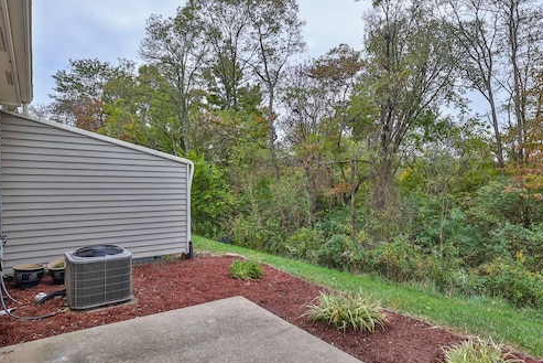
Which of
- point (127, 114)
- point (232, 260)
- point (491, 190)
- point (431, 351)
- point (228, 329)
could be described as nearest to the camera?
point (431, 351)

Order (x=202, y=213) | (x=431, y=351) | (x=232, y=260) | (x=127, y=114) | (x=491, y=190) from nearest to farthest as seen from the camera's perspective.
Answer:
(x=431, y=351) < (x=232, y=260) < (x=491, y=190) < (x=202, y=213) < (x=127, y=114)

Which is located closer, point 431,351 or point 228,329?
point 431,351

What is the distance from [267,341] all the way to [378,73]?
831cm

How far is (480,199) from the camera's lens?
7.90 m

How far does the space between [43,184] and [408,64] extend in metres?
8.48

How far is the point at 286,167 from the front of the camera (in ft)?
35.3

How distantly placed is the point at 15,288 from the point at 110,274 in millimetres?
1609

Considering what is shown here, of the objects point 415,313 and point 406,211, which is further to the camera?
point 406,211

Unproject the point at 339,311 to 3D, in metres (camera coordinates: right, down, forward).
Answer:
(0.63, 1.19, 2.93)

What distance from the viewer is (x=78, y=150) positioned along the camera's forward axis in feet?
15.9

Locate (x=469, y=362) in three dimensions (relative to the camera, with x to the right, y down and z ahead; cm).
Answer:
(134, 122, 209)

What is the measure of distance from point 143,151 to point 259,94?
9.42m

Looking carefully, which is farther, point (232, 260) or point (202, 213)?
point (202, 213)

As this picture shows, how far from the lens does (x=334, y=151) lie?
10471mm

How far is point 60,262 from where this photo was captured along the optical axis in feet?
14.6

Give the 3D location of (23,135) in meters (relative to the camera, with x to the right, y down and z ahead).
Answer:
(-3.13, -0.57, 4.46)

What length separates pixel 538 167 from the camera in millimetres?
7132

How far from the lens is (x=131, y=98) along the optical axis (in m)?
14.6

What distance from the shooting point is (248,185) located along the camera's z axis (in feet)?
34.4

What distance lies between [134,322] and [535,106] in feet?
31.4

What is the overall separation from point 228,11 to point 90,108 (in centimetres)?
889

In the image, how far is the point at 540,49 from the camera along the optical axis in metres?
8.55
